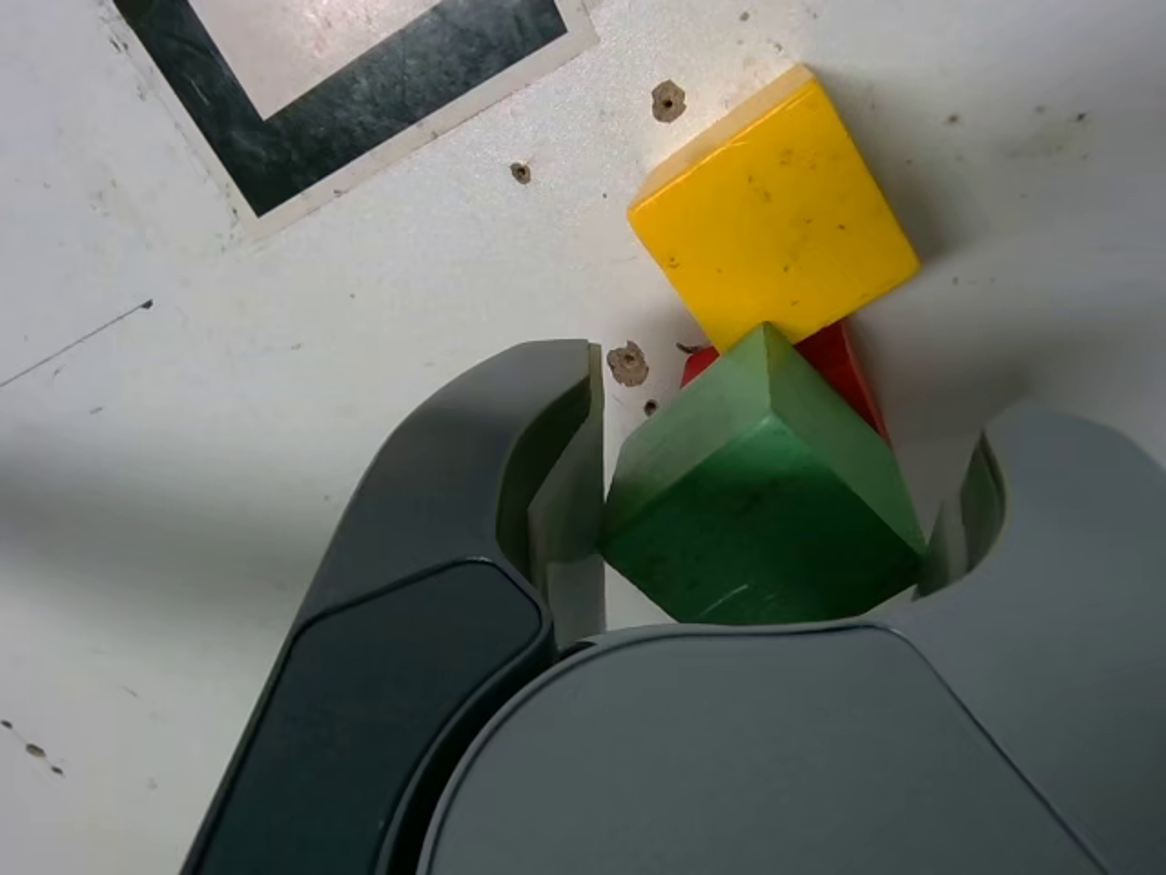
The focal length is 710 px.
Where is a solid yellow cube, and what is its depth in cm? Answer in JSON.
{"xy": [767, 223], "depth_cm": 13.3}
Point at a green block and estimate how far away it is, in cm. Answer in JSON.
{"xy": [758, 509], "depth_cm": 10.7}
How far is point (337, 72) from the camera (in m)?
0.167
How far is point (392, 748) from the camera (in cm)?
6.1
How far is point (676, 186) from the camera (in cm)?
13.2
